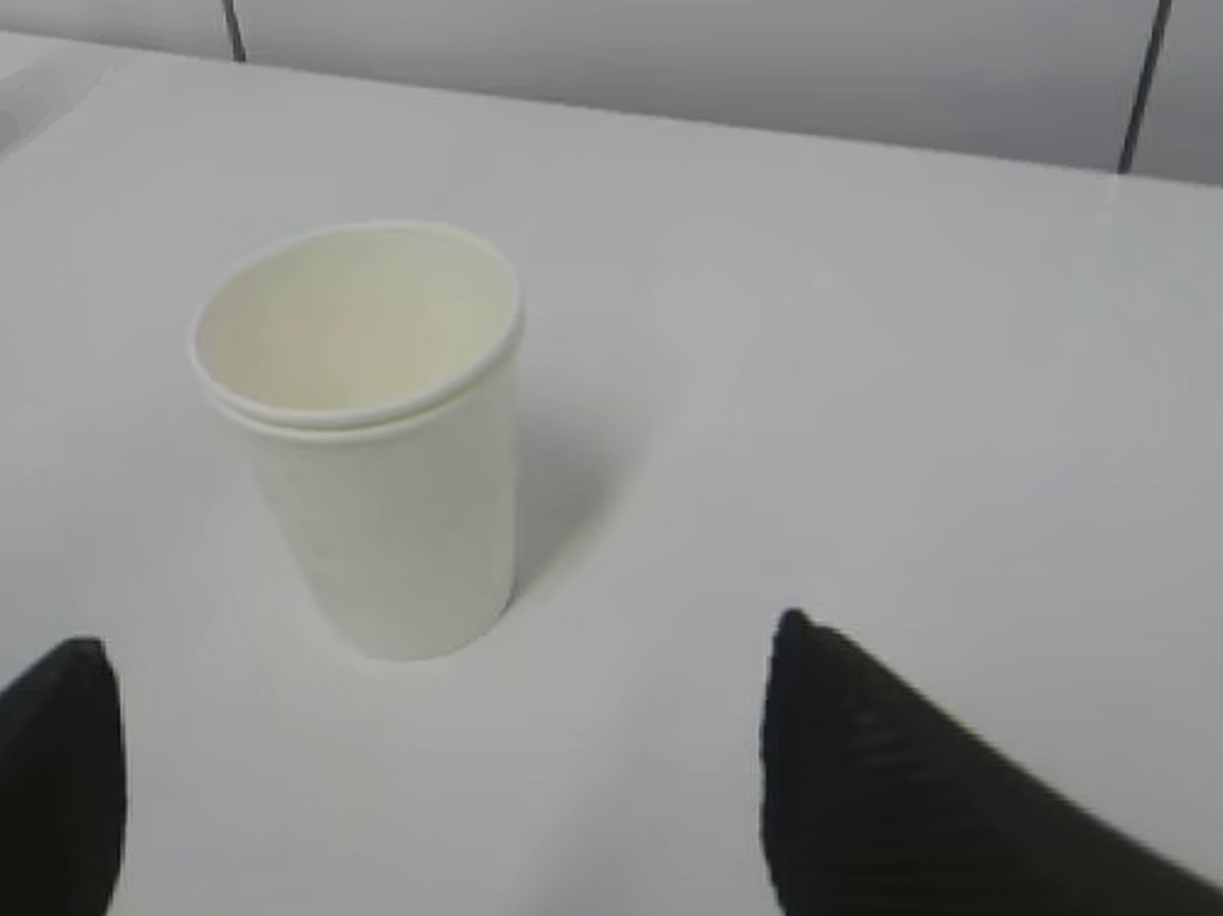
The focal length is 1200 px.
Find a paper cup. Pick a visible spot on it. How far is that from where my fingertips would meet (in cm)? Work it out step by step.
Where the fingertips would meet: at (440, 706), depth ≈ 12.1 cm
Paper cup: at (357, 349), depth ≈ 30.3 cm
Forward = object depth - fingertip depth = 30.3 - 12.1 = 18.2 cm
Right of the fingertips ≈ -2.3 cm
Down from the fingertips ≈ -5.2 cm
Total distance = √(forward² + right² + down²) = √(18.2² + (-2.3)² + (-5.2)²) = 19.1 cm
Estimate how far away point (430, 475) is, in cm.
26.0
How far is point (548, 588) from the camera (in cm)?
31.7
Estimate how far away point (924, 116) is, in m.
0.487
